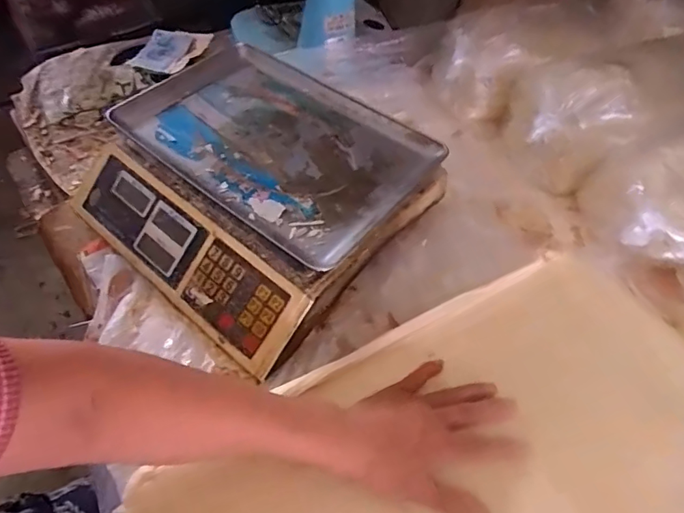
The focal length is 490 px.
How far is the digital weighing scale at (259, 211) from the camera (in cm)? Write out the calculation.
Edge pixels: (417, 130), (213, 343)
True span ≈ 34.8 cm
Span in pixels = √((417 - 213)² + (343 - 130)²) = 295 px
Depth = focal length × true span / span in pixels = 490 × 34.8 / 295 = 57.8 cm
